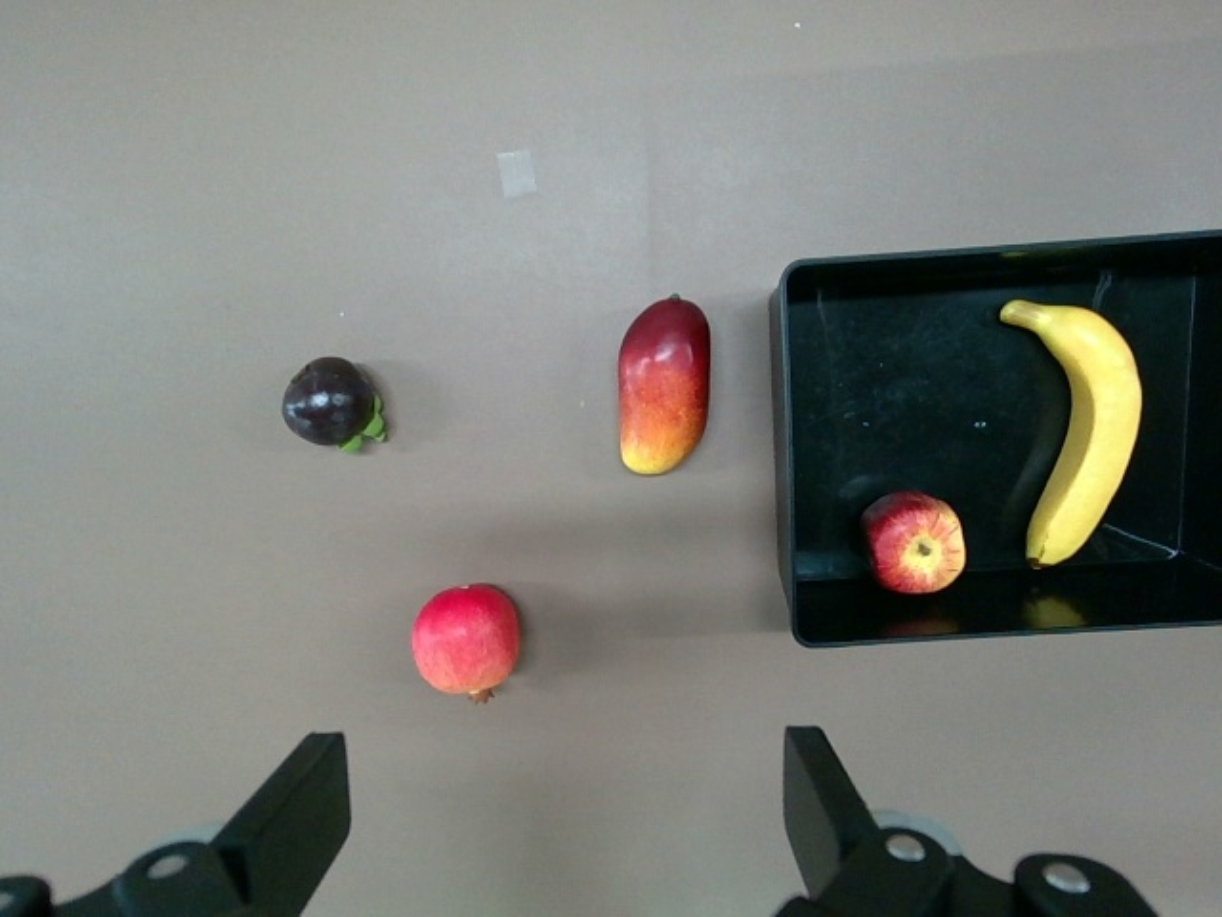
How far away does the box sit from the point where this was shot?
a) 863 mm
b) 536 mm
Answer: b
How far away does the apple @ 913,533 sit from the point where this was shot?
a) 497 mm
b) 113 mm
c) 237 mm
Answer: a
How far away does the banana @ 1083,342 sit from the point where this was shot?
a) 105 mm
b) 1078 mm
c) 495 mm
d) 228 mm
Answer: c
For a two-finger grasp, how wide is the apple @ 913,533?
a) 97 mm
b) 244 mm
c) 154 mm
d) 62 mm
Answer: d
